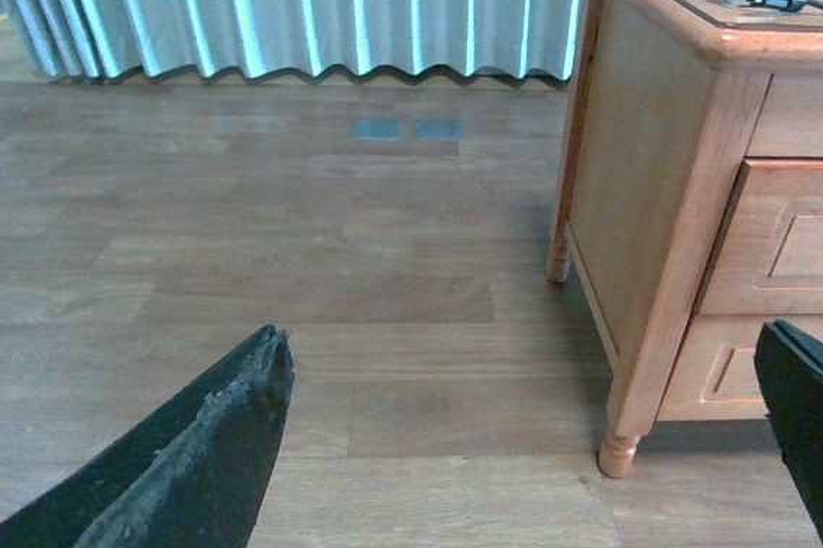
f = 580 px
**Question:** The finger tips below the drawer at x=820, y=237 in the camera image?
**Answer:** Yes.

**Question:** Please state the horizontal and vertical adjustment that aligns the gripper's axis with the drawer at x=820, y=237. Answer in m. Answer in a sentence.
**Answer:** Aligning the claw with the drawer at x=820, y=237 in the gripper's frame takes 0.268 m to the right and 0.159 m down.

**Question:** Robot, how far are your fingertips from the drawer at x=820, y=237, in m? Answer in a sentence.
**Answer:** The drawer at x=820, y=237 is located 0.435 m from the end effector's fingertips.

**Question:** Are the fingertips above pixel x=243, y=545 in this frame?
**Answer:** Yes.

